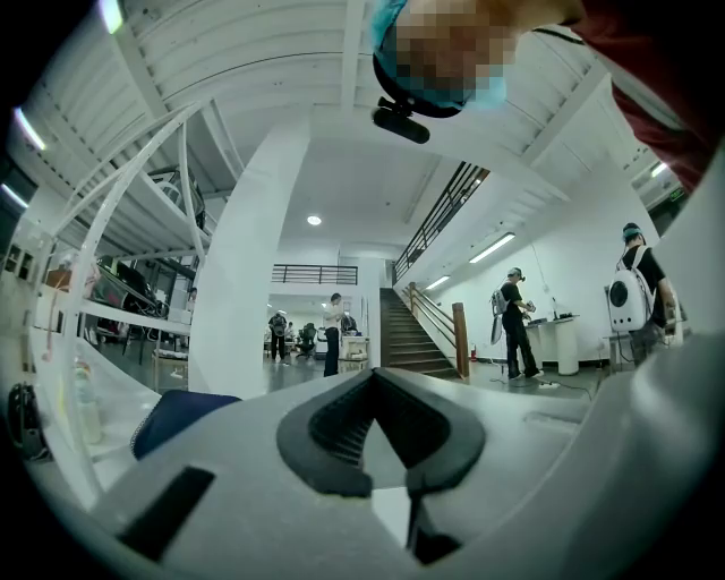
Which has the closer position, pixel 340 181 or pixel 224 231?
pixel 224 231

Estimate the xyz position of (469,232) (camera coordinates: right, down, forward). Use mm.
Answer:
(1768, -938, 2617)

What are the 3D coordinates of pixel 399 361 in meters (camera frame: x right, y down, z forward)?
(0.534, 1.222, 2.639)

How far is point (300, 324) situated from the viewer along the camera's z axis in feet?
19.516

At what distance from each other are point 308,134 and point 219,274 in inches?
53.75

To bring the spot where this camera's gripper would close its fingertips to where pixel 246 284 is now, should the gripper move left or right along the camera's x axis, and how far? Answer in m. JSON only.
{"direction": "left", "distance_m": 0.502}

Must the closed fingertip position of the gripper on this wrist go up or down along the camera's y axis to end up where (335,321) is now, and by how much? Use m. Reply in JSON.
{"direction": "down", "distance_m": 0.574}

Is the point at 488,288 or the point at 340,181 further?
the point at 340,181

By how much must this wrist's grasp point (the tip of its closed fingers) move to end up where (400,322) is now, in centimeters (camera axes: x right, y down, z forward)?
(78.7, 77.1, 381.9)

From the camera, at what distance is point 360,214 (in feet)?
20.215

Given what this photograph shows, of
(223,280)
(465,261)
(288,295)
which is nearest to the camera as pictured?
(223,280)

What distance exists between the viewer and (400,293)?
573.3 cm

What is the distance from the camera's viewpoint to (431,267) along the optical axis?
4141 millimetres

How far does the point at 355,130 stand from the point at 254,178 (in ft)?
3.242

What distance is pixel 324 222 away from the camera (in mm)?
6361

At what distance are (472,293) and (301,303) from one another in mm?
5486

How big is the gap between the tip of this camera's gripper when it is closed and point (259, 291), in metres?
0.767

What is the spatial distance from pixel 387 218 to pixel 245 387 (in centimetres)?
681.7

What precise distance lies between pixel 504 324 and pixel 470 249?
5.973 ft

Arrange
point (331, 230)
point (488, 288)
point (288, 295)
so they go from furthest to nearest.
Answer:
point (331, 230) → point (288, 295) → point (488, 288)

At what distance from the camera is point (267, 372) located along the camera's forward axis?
2.799 meters

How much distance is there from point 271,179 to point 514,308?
3097 millimetres

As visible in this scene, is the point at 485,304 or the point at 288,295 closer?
the point at 485,304

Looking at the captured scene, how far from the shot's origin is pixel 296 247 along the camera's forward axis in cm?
635.9

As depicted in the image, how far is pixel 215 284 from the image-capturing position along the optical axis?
0.527 metres

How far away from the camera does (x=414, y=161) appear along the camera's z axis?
4.104 m

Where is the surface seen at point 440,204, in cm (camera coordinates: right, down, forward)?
(173.9, -196.4, 364.8)
